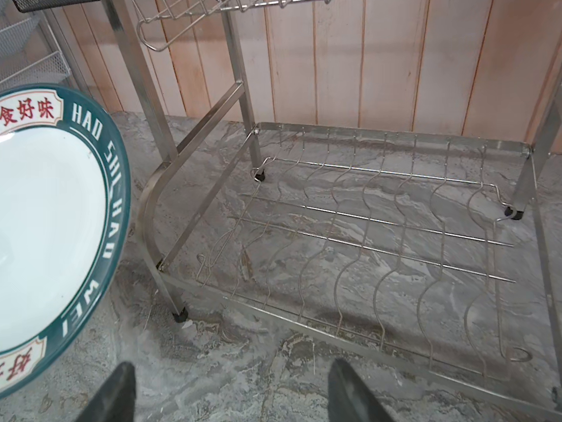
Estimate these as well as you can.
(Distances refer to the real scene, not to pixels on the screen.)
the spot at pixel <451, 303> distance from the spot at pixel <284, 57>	40.7 centimetres.
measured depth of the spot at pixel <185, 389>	33.2 centimetres.
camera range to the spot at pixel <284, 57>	55.6 centimetres.
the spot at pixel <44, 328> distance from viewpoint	18.5 centimetres.
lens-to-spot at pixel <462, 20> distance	44.3 centimetres.
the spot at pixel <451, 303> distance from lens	36.5 centimetres.
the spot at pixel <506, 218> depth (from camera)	42.7 centimetres.
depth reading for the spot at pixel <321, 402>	31.6 centimetres.
